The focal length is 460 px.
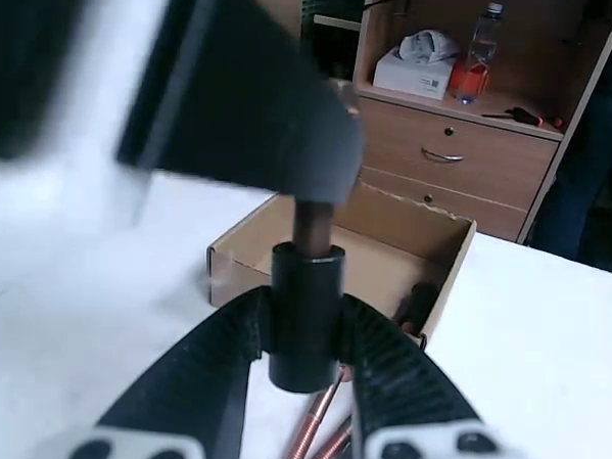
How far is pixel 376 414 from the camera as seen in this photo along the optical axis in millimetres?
85

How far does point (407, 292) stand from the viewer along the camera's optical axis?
361mm

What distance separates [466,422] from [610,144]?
131.1 cm

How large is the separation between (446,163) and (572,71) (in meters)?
0.373

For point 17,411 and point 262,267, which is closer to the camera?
point 17,411

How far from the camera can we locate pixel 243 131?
0.061 metres

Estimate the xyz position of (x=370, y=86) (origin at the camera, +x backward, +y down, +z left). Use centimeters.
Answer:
(-118.4, -36.7, -16.6)

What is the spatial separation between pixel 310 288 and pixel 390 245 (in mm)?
299

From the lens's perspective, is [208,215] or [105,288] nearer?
[105,288]

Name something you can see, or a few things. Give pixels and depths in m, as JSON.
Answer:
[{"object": "cabinet", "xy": [467, 153], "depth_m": 1.129}, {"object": "black sleeve", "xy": [306, 317], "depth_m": 0.125}]

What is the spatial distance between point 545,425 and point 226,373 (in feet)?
0.835

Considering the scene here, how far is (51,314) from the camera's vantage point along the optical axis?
1.007 ft

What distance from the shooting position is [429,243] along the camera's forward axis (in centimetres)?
39.2

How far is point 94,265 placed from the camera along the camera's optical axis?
35.2 cm

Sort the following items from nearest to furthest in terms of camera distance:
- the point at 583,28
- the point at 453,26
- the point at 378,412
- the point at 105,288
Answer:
1. the point at 378,412
2. the point at 105,288
3. the point at 583,28
4. the point at 453,26

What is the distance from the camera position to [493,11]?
3.409ft

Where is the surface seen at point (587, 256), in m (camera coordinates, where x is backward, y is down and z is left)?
(-1.422, 0.083, -0.886)

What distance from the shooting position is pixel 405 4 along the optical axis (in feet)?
4.076
